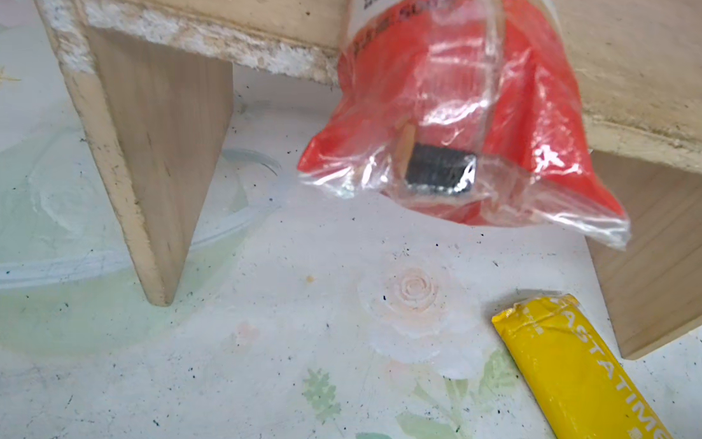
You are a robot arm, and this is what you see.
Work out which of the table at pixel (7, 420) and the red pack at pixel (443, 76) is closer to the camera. red pack
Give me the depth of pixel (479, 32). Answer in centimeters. 10.1
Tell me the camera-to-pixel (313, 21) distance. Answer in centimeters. 16.2
